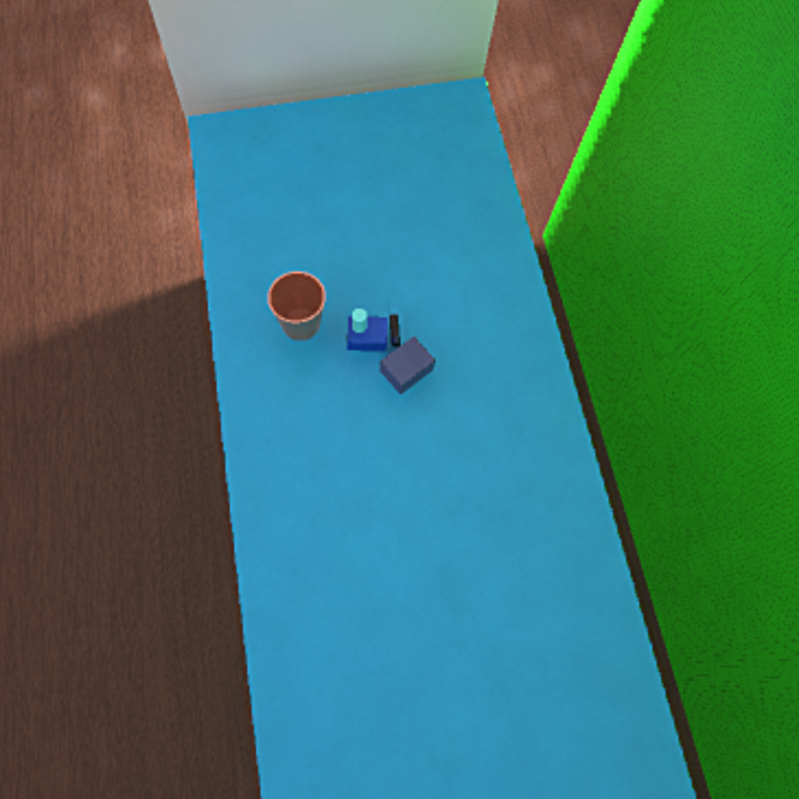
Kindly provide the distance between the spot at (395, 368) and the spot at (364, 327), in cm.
about 8.0 cm

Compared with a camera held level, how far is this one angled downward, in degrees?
about 70°

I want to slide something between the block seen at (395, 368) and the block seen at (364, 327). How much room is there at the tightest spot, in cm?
about 1.9 cm

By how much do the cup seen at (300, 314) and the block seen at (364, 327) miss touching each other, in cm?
about 4.0 cm

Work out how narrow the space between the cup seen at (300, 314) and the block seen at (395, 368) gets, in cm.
about 11.0 cm

